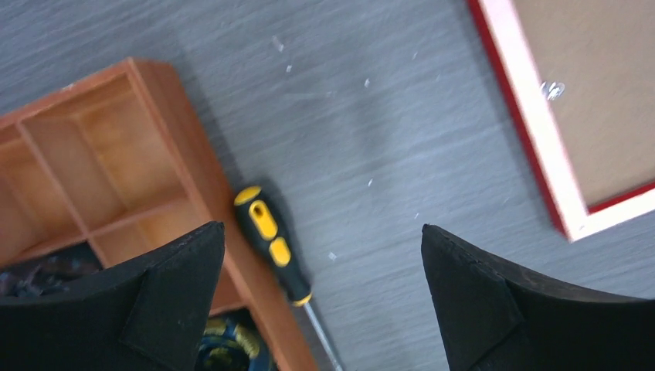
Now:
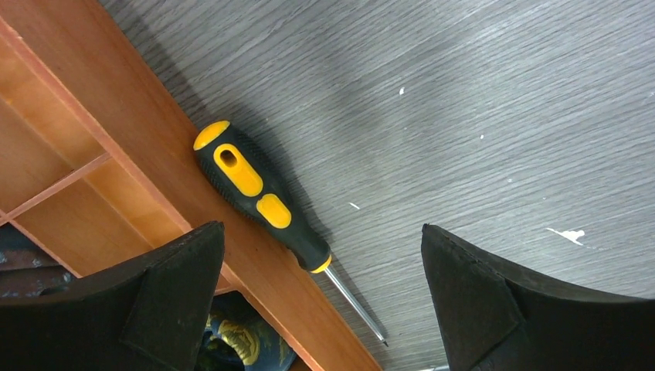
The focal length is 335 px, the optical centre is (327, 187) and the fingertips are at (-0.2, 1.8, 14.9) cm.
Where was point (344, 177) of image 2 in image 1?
[328, 234]
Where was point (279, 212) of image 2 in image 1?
[283, 253]
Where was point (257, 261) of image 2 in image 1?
[261, 289]
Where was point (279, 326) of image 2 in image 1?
[270, 341]
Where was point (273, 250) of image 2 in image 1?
[270, 285]
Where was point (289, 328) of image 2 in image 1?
[277, 343]
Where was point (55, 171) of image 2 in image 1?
[116, 209]
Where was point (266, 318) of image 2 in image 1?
[262, 333]
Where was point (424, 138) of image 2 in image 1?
[382, 212]
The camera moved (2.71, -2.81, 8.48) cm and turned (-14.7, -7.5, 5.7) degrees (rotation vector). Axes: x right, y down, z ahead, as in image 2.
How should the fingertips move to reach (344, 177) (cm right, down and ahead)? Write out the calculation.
In image 1: (328, 234)
Lens distortion: small
Without the rotation = (328, 234) rotated by (14.7, 7.5, -5.7) degrees = (373, 145)
Shift in y = 145 - 177 = -32 px
Pixels from centre = 145 - 187 = -42 px
Depth = (focal length × move down - pixels from centre × move ahead) / shift = (335 × (-2.81) - (-42) × 8.48) / (-32) = (-941.35 - (-356.16)) / (-32) = -585.19 / (-32) = 18.3 cm
Right of the camera = (x - centre x) × depth / focal length = (344 - 327) × 18.3 / 335 = 0.9 cm
Down from the camera = (y - centre y) × depth / focal length = (177 - 187) × 18.3 / 335 = -0.5 cm
Offset = (right, down, depth) - fingertips = (0.9, -0.5, 18.3) - (-0.2, 1.8, 14.9) = (1.1, -2.3, 3.4) cm
Is that point where the fingertips would close? no
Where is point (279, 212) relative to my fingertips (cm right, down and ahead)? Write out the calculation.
In image 1: (283, 253)
Lens distortion: small
Without the rotation = (283, 253) rotated by (14.7, 7.5, -5.7) degrees = (330, 168)
Shift in x = 330 - 279 = 51 px
Pixels from centre = 330 - 327 = 3 px
Depth = (focal length × move right - pixels from centre × move ahead) / shift = (335 × 2.71 - 3 × 8.48) / 51 = (907.85 - 25.44) / 51 = 882.41 / 51 = 17.3 cm
Right of the camera = (x - centre x) × depth / focal length = (279 - 327) × 17.3 / 335 = -2.5 cm
Down from the camera = (y - centre y) × depth / focal length = (212 - 187) × 17.3 / 335 = 1.3 cm
Offset = (right, down, depth) - fingertips = (-2.5, 1.3, 17.3) - (-0.2, 1.8, 14.9) = (-2.3, -0.5, 2.4) cm
Is that point where the fingertips would close? no
